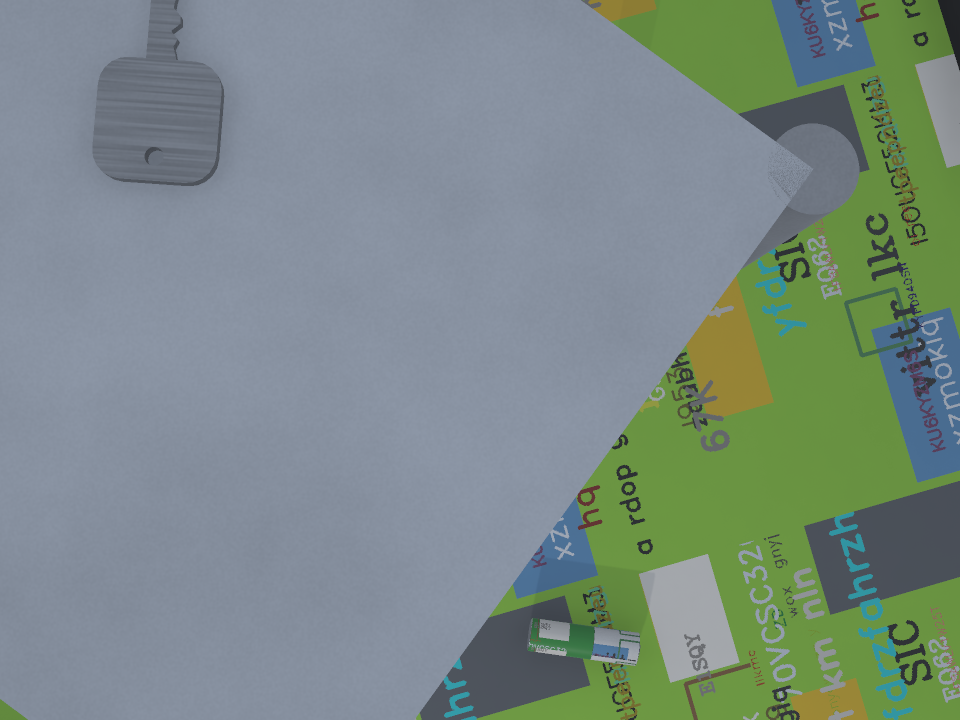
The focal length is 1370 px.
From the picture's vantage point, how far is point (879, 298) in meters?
0.909

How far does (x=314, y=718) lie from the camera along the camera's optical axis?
28.6 centimetres

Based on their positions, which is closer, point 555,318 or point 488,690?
point 555,318

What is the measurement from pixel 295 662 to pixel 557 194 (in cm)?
11.3

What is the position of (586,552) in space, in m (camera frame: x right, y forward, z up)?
(0.069, 0.893, -0.125)

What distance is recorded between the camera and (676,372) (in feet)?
2.962

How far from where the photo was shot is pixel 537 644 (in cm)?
86.9

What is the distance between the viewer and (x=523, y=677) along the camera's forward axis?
88.7cm

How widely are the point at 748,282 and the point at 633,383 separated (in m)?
0.635

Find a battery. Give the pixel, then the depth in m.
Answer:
[583, 641], 0.869 m

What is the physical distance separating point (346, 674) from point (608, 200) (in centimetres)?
11.5

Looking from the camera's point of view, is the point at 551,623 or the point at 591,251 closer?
the point at 591,251

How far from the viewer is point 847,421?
90.3cm

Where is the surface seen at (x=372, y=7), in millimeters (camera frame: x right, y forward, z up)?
(-23, 296, 76)

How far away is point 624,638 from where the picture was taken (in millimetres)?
872

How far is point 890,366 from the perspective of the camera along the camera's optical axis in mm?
906

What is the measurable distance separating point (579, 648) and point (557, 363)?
60.7 cm
